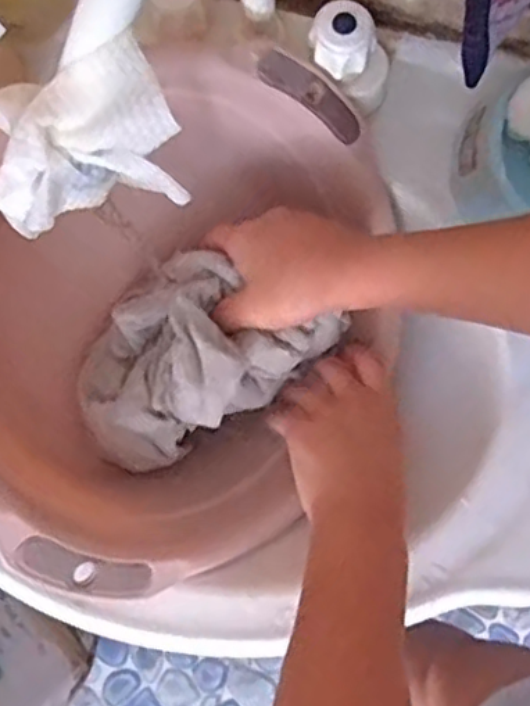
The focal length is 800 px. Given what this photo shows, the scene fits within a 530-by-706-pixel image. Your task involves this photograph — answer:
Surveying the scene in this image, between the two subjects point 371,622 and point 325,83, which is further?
point 325,83

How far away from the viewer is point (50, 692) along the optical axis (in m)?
1.165

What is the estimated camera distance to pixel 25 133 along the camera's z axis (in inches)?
10.89

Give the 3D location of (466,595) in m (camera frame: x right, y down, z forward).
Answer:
(0.123, 0.147, 0.495)

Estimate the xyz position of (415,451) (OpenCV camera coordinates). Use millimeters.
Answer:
(95, 62, 509)

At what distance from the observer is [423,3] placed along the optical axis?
0.497 m

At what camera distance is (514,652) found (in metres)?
0.801

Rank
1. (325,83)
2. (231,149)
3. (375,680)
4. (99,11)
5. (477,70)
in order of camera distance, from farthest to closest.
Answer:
(231,149), (325,83), (477,70), (375,680), (99,11)

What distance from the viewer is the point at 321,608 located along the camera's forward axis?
1.324 ft

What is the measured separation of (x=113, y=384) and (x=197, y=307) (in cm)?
7.6

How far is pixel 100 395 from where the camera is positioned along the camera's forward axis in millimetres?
512

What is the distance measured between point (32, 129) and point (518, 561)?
0.383 metres

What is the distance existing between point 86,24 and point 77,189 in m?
0.059

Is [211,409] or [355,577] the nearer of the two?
[355,577]

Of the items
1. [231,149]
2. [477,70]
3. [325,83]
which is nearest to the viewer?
[477,70]

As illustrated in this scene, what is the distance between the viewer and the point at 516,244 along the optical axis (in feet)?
1.186

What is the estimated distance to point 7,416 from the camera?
1.717ft

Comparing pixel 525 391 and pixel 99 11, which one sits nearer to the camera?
pixel 99 11

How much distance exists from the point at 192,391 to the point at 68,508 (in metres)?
0.099

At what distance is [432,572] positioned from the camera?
49.4 cm

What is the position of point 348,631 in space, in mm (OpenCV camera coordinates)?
(41, 134, 395)

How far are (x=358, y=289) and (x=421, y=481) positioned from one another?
14.6 cm

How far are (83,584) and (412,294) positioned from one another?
243mm
